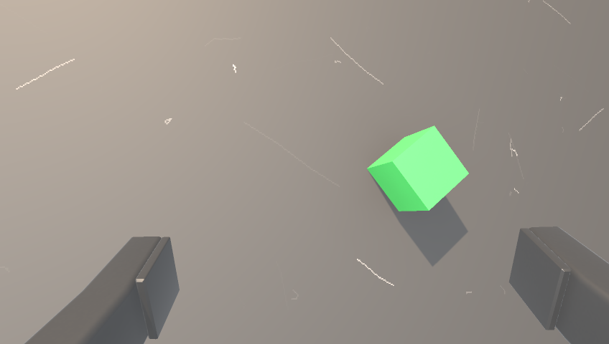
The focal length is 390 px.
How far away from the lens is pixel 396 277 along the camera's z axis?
0.619 feet

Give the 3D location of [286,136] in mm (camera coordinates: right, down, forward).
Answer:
(-8, -17, 183)

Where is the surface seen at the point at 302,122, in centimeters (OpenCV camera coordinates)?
(-0.1, -2.4, 18.5)

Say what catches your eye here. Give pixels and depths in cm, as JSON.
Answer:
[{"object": "cube", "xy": [418, 170], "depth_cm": 16.8}]

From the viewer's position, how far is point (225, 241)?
0.559ft

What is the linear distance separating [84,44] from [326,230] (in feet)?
0.438

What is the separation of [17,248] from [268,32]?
140 millimetres

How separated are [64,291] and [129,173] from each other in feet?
0.171

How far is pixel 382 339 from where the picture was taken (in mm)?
184

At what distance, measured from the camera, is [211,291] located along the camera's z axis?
0.167m

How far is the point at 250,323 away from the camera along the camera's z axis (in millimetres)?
169

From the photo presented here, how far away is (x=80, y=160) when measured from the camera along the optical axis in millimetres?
159

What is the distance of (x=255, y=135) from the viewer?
0.587ft

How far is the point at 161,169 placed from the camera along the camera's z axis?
16.7cm

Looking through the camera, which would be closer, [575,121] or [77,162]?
[77,162]

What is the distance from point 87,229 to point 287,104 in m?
0.101

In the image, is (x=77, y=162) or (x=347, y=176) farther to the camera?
(x=347, y=176)
